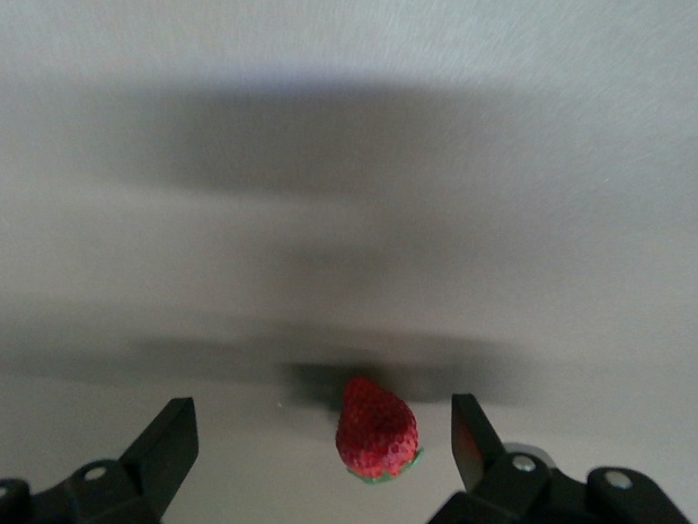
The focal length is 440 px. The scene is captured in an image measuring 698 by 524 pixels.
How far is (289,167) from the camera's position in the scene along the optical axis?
139 mm

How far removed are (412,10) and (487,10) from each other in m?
0.021

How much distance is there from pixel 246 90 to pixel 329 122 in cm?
2.7

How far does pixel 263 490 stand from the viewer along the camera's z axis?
0.189m

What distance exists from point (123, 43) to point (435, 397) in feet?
0.515

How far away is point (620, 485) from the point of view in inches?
3.73

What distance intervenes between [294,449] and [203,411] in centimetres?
4.0

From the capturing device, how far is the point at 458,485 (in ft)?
0.586

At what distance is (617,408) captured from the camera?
0.158 meters

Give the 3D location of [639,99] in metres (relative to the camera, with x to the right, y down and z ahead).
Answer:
(0.083, -0.046, 0.122)

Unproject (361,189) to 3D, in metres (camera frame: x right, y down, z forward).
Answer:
(0.004, -0.023, 0.139)

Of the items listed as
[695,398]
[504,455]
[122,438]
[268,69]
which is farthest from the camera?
[122,438]

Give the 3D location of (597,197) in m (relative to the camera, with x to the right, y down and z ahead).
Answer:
(0.076, -0.020, 0.132)

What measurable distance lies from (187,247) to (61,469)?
13.0 centimetres

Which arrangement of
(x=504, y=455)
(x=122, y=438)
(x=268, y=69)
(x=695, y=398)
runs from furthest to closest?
(x=122, y=438) > (x=695, y=398) > (x=268, y=69) > (x=504, y=455)

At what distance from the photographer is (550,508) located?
0.096m

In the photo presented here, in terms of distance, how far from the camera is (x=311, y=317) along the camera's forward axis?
0.514 feet

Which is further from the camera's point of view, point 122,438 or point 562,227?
point 122,438

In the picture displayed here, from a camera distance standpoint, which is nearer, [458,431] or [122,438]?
[458,431]

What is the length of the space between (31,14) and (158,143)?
0.161 feet

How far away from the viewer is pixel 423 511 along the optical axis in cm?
18.5

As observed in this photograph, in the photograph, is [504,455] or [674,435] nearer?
[504,455]

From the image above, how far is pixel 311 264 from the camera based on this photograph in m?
0.150
